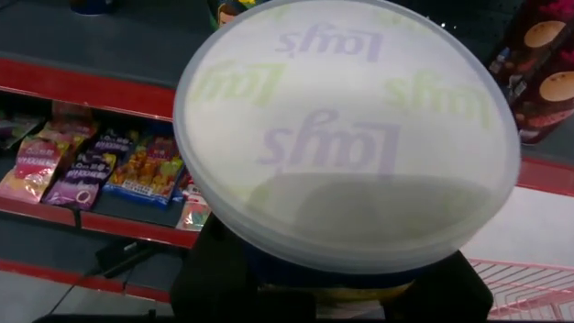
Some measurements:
Out of point (x=96, y=62) and point (x=481, y=30), the one further from the camera is point (x=481, y=30).
Of point (x=157, y=202) and point (x=122, y=79), the lower depth value goes to point (x=122, y=79).
Point (x=171, y=198) and point (x=13, y=18) differ in depth, and the closer of them is point (x=13, y=18).
As the crow flies, point (x=481, y=30) to point (x=13, y=18) is 78 cm.
In this image, the depth of point (x=85, y=23) is roughly 47 cm.
The 3D distance between point (x=122, y=79) and point (x=171, y=198) comes to 40 cm.
